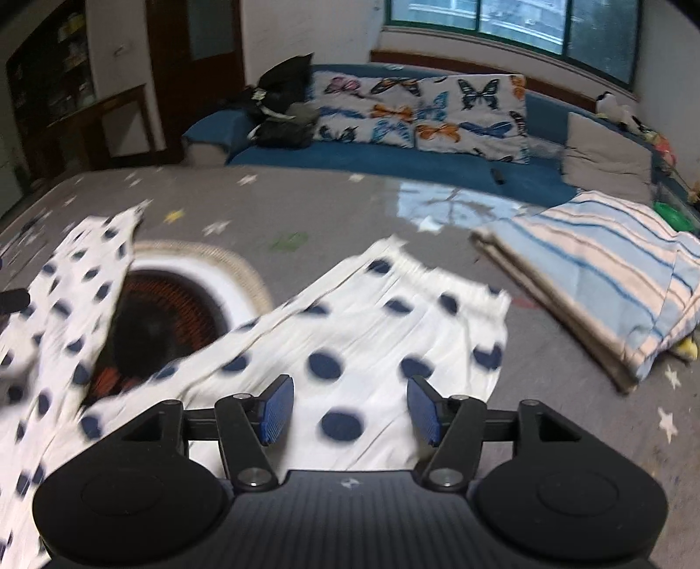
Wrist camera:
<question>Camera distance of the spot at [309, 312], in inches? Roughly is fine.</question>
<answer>Roughly 8 in from the viewpoint.</answer>
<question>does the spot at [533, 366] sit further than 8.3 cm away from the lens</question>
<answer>yes</answer>
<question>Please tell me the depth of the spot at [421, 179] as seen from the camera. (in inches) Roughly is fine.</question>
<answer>Close to 44 in.</answer>
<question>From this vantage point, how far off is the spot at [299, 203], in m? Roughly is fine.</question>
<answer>The spot at [299, 203] sits about 0.32 m away.</answer>
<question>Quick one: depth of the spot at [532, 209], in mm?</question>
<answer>Close to 329 mm.</answer>
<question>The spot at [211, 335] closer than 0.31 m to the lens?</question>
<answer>yes</answer>
